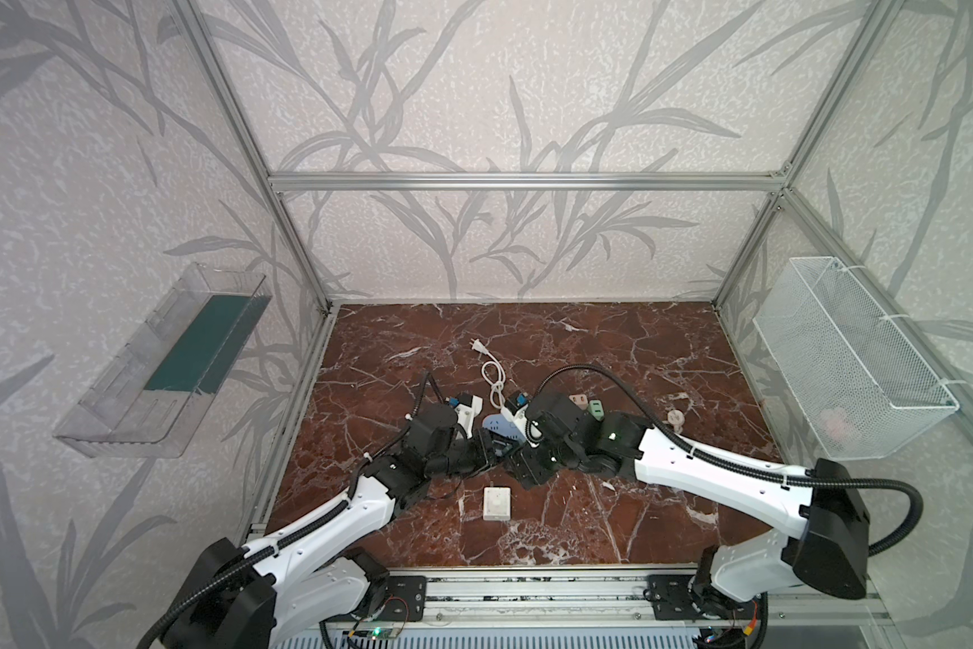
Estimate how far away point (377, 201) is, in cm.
102.7
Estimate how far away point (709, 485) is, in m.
0.482
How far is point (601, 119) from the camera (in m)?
0.890
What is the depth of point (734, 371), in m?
1.091
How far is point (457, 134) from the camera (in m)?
0.908
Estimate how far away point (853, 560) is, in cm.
41.8
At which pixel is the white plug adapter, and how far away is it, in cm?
(497, 500), 83.9 cm
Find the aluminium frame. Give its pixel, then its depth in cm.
(278, 184), 95.5 cm
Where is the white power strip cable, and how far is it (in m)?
(493, 372), 1.078 m
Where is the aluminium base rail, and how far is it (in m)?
(454, 600), 0.766 m
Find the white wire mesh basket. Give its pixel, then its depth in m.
(877, 403), 0.615 m
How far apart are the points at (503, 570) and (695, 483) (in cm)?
46.7
